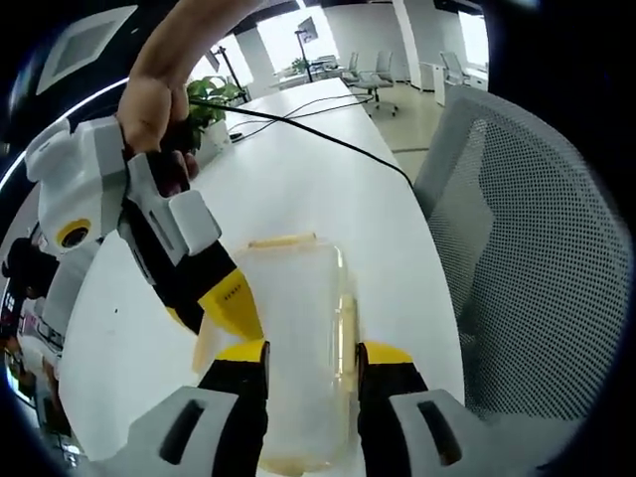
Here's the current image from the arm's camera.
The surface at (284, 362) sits 178 mm from the camera.
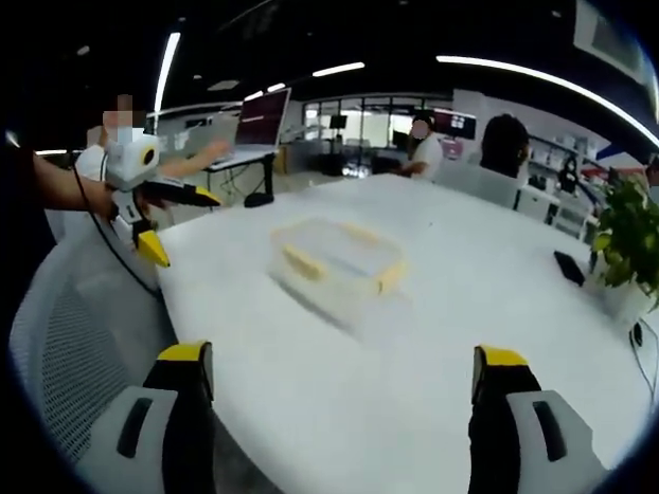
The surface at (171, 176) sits 266 mm from the camera.
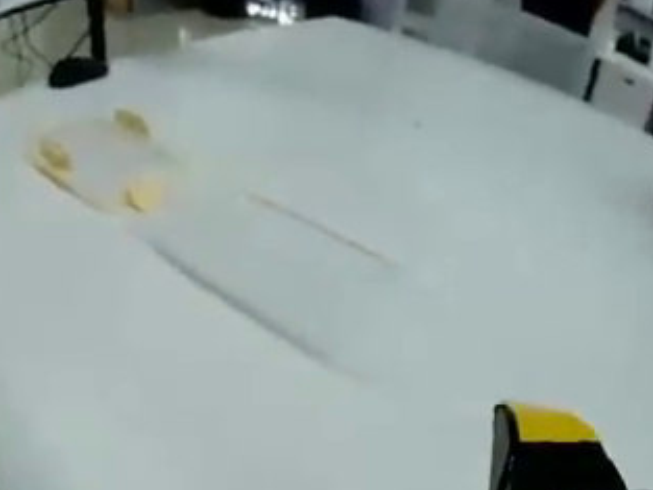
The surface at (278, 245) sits 338 mm from the camera.
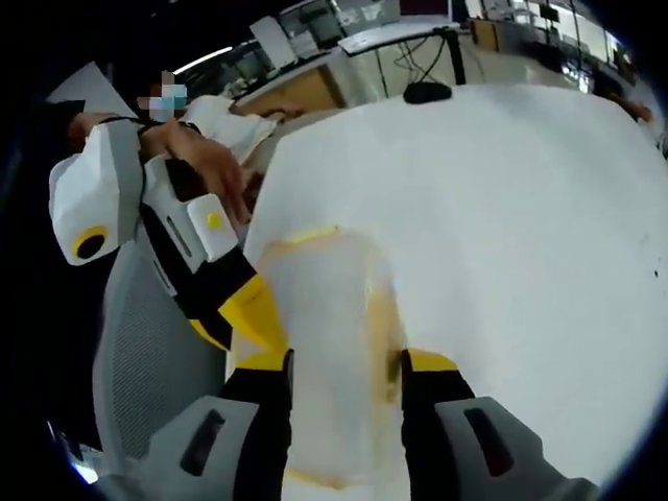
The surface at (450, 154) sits 243 mm from the camera.
